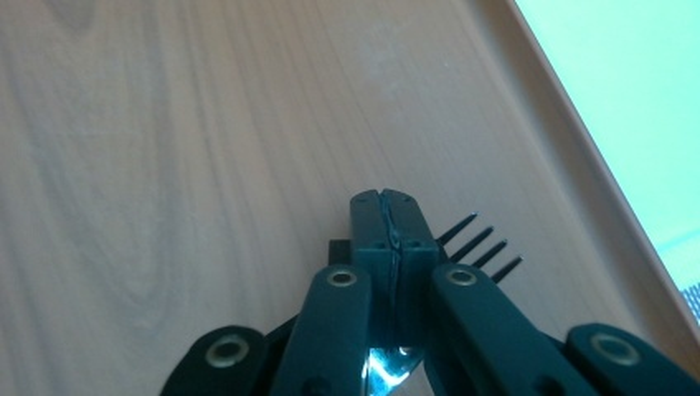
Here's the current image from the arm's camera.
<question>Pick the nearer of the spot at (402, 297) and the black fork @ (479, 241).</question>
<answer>Looks like the spot at (402, 297).</answer>
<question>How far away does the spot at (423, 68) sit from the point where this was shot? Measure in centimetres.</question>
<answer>I'd estimate 13.6 centimetres.</answer>
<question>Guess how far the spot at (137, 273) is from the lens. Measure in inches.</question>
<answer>I'd say 4.2 inches.</answer>
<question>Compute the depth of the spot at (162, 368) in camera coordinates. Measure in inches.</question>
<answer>3.9 inches, roughly.</answer>
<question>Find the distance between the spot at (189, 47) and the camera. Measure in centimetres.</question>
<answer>Depth: 12.8 centimetres.</answer>
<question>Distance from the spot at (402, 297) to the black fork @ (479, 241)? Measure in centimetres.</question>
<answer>About 5.4 centimetres.</answer>
